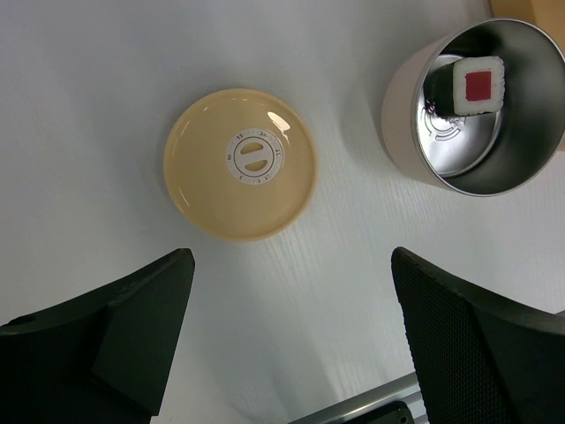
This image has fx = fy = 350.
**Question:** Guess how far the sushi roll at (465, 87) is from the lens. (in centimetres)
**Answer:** roughly 25.4 centimetres

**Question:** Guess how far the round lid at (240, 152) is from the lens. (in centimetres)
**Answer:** roughly 25.6 centimetres

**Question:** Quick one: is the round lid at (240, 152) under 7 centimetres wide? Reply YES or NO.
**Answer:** NO

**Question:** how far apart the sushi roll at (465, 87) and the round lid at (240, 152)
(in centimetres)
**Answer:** roughly 17.4 centimetres

